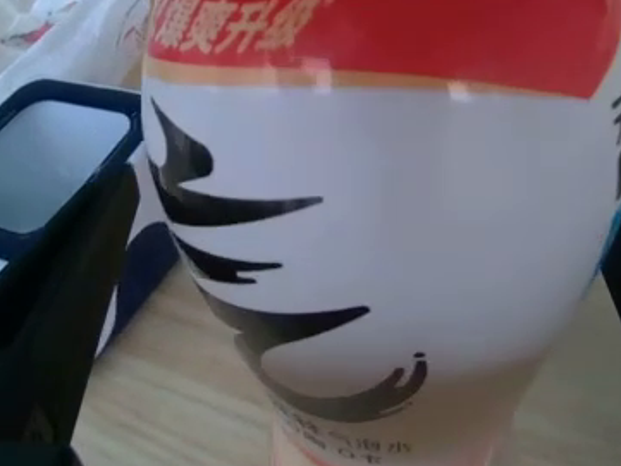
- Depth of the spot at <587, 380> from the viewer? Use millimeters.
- 225 millimeters.
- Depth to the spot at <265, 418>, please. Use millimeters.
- 231 millimeters.
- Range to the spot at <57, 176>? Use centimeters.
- 25 centimeters.
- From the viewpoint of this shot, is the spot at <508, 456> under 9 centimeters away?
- No.
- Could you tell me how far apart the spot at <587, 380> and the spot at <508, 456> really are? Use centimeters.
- 5 centimeters.
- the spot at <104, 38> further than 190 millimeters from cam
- Yes.
